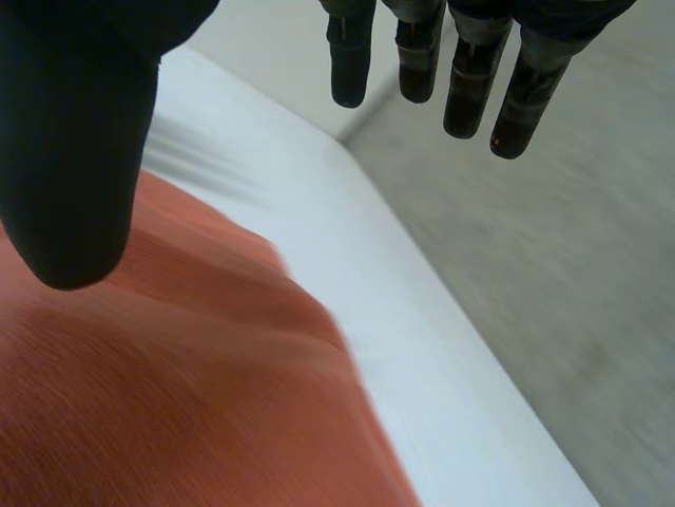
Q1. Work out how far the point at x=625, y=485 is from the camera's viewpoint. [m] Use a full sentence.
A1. The camera's distance to the point at x=625, y=485 comes out to 0.482 metres.

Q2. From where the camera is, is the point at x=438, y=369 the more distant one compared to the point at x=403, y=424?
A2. Yes

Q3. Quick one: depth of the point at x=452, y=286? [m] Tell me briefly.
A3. The scene depth at the point at x=452, y=286 is 0.665 metres.

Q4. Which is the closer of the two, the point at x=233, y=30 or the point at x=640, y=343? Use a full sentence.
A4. Of the point at x=233, y=30 and the point at x=640, y=343, the camera is closer to the point at x=640, y=343.

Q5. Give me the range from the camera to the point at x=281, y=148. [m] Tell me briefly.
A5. The point at x=281, y=148 sits 0.576 metres from the camera.

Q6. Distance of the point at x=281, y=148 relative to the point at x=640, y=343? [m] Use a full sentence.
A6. The distance from the point at x=640, y=343 to the point at x=281, y=148 is 0.519 metres.

